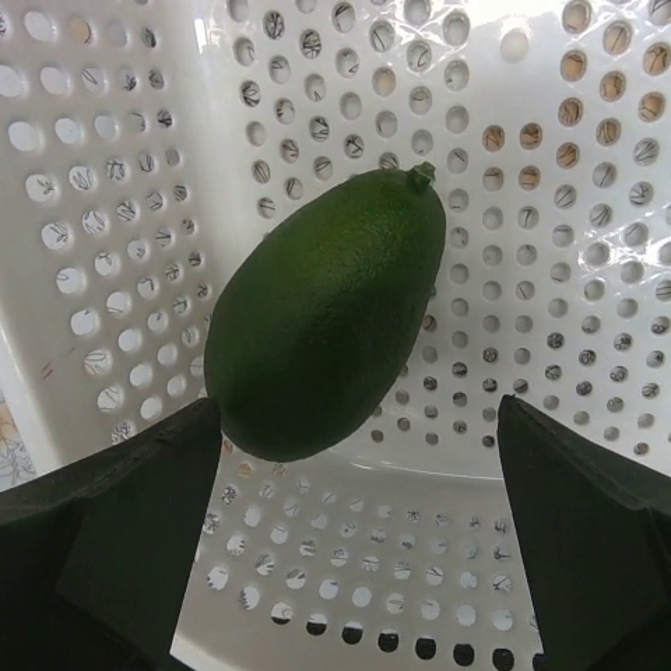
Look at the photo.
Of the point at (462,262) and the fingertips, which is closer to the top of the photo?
The point at (462,262)
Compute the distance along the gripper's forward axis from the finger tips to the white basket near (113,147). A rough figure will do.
5 cm
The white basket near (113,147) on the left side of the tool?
Yes
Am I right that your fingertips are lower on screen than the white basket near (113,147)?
Yes
